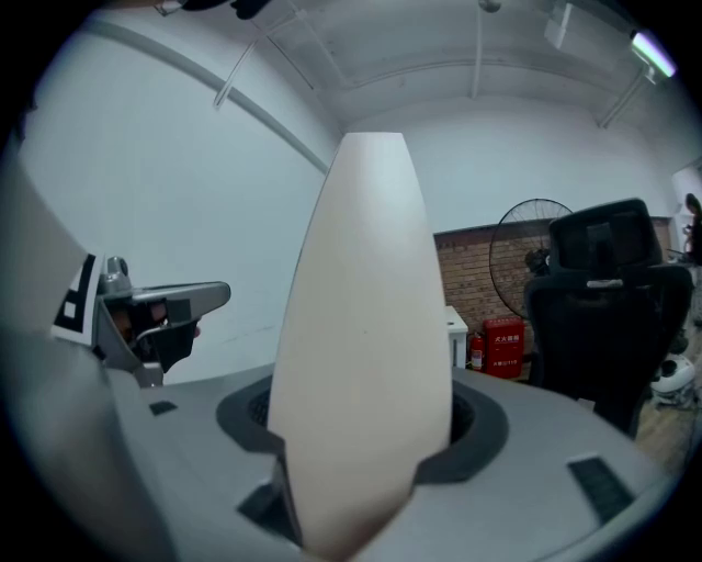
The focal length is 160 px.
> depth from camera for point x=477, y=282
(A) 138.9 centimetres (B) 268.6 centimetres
A
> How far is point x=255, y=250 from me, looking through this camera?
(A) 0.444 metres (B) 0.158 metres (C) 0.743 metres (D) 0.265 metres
C
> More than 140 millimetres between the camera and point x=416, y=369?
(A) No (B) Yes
A
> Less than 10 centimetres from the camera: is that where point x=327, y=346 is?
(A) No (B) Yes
B
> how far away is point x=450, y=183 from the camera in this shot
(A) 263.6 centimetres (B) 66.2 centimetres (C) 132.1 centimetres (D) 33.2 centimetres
C
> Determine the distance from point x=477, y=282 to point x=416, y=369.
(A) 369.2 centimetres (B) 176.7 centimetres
B
